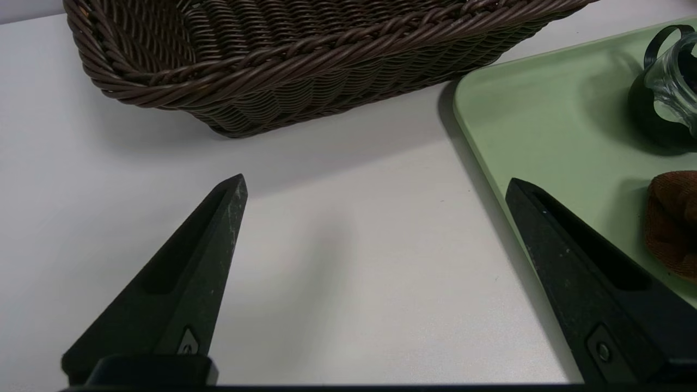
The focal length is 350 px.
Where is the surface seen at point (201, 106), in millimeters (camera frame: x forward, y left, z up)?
(166, 69, 43)

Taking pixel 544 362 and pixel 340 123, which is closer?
pixel 544 362

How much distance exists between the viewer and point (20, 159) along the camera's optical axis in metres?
0.247

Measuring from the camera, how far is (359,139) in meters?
0.259

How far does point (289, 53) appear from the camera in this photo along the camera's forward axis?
6.28 inches

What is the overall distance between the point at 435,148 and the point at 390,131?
3.6 centimetres

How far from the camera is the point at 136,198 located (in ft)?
0.778

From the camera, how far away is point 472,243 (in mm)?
230

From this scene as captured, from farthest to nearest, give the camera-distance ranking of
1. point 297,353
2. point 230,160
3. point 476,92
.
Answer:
point 476,92, point 230,160, point 297,353

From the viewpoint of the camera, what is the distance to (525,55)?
294 millimetres

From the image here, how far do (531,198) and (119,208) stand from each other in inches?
9.69

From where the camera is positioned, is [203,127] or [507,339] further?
[203,127]

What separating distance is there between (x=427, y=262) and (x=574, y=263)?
0.143 meters

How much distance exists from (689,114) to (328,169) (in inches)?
9.38

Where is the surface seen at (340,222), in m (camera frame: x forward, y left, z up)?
(0.234, 0.005, -0.016)

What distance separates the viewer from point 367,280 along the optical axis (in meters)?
0.220

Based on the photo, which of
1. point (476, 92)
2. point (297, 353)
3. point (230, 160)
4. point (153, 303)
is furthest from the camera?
point (476, 92)

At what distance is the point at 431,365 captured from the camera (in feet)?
0.662

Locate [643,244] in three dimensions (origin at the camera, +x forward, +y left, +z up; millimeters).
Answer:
(230, -196, -31)

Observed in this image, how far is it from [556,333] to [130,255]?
0.882ft

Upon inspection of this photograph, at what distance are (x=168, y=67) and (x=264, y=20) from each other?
9.8 centimetres

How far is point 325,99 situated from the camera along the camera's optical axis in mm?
235

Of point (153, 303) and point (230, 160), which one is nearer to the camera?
point (153, 303)
